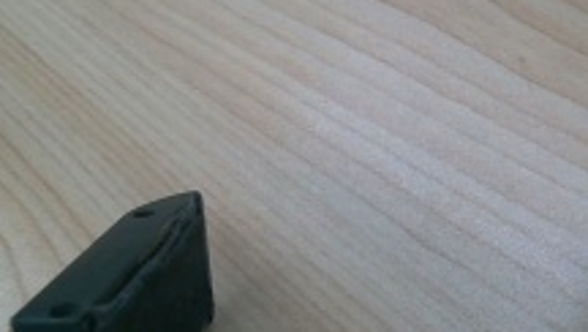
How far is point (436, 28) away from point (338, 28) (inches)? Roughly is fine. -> roughly 1 inch
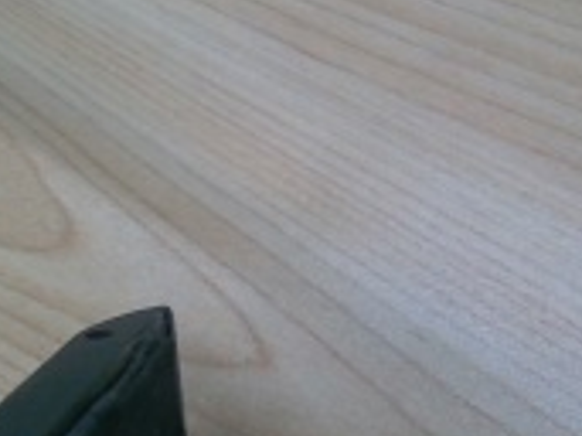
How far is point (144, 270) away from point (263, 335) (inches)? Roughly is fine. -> roughly 1 inch
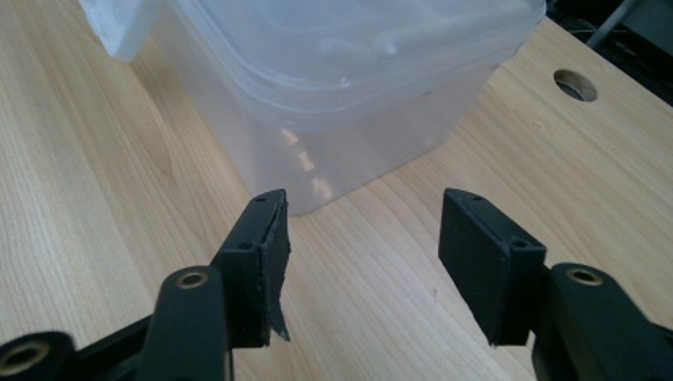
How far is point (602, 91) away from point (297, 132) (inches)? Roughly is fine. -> roughly 15 inches
